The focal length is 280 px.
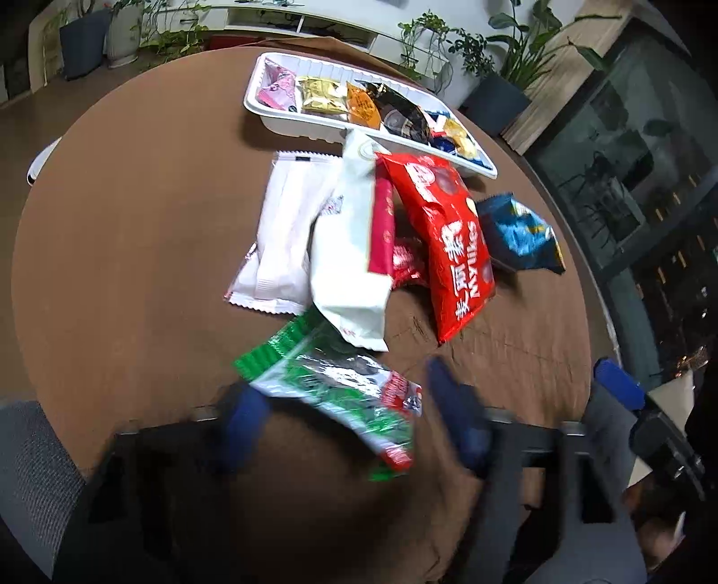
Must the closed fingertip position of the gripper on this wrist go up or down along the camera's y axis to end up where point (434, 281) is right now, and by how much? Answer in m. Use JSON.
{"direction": "up", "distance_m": 0.038}

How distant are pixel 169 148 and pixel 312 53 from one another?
366 mm

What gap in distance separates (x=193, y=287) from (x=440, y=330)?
0.153 meters

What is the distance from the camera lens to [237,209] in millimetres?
170

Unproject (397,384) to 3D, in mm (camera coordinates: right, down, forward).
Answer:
(23, 50, 133)

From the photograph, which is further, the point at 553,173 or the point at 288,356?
the point at 553,173

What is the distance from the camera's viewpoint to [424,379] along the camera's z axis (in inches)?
6.30

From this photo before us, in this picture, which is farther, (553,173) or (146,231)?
(553,173)

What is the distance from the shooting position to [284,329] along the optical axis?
0.458 feet

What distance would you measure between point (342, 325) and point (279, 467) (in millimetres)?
79

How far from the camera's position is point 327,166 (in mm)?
184

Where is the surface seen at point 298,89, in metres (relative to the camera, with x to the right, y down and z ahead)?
(-0.065, -0.237, 0.267)

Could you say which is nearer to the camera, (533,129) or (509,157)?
(509,157)

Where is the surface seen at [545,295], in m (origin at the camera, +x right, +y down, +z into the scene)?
(0.219, 0.011, 0.259)

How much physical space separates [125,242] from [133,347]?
0.070m

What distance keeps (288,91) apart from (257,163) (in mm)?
98

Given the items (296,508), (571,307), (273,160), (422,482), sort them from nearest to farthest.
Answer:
(296,508), (422,482), (273,160), (571,307)

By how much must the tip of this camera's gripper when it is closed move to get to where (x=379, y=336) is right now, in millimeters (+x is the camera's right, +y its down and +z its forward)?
(14, -9, 9)

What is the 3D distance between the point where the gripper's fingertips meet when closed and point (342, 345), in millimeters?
11

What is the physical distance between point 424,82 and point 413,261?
2107mm

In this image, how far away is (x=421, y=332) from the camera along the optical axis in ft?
0.575

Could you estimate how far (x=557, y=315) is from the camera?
0.253 meters

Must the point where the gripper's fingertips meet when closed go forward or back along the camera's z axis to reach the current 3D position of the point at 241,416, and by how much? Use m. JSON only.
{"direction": "back", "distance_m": 0.052}

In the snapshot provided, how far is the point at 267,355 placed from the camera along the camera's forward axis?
127 mm

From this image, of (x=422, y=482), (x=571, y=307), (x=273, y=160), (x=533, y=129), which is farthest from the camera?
(x=533, y=129)

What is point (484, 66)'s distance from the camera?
1374 mm

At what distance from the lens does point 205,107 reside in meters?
0.212
